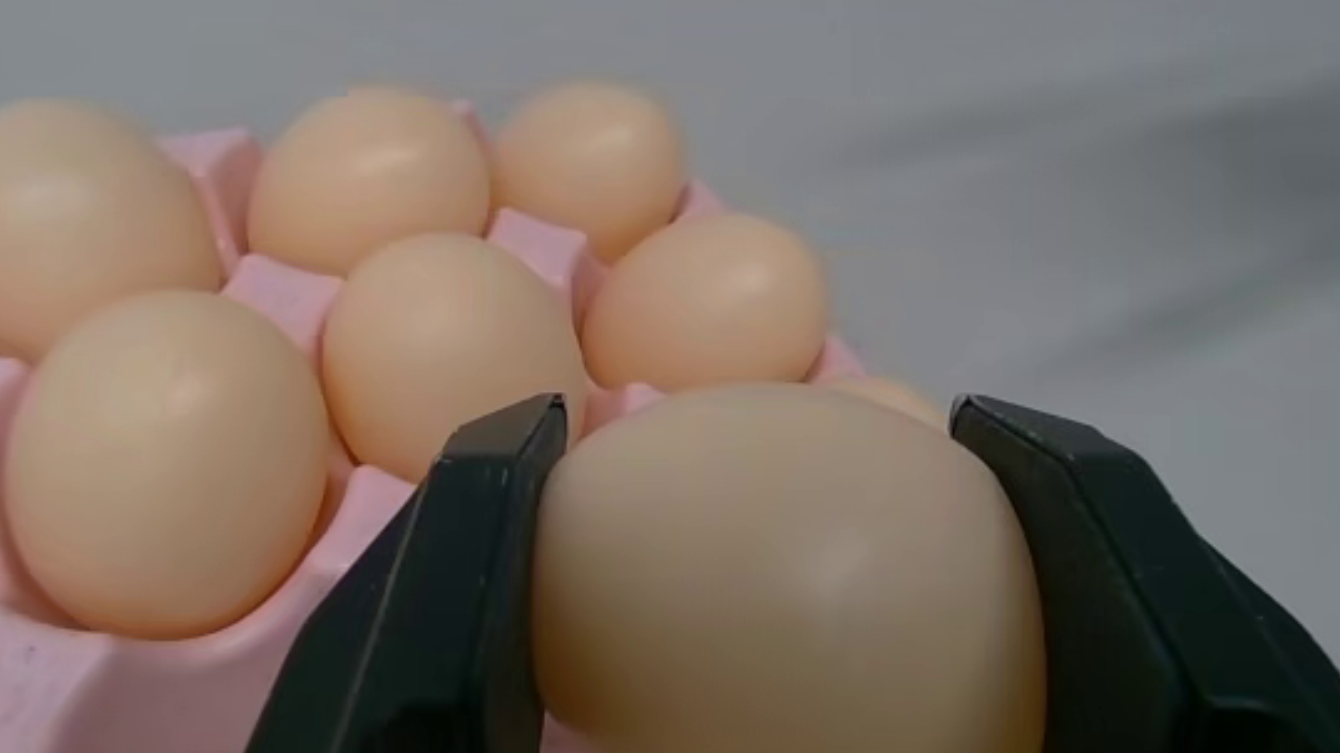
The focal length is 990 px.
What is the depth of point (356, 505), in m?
0.127
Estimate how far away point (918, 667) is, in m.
0.074
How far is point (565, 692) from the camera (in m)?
0.080
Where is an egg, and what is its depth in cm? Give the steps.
Location: (165, 451)
Edge pixels: (148, 637), (182, 291)
Span in pixels = sqrt((182 - 148)^2 + (637 - 291)^2) = 348 px
Real span ≈ 4.3 cm
Distance from the camera = focal length * real span / span in pixels = 990 * 4.3 / 348 = 12.2 cm
